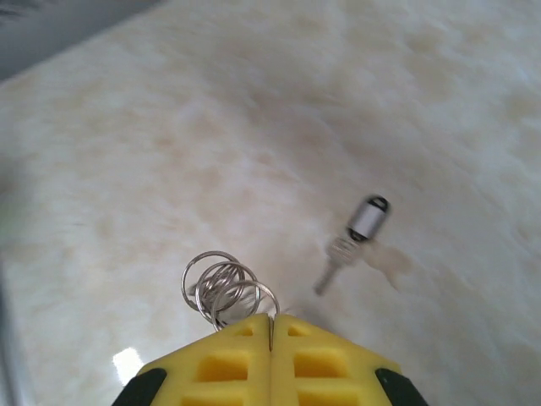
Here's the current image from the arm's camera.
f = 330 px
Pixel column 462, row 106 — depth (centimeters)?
33.1
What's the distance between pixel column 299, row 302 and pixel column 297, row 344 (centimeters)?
18.9
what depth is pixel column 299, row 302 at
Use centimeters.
25.6
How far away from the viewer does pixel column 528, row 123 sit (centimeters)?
31.0
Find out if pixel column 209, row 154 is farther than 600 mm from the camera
no
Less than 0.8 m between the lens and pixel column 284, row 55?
yes
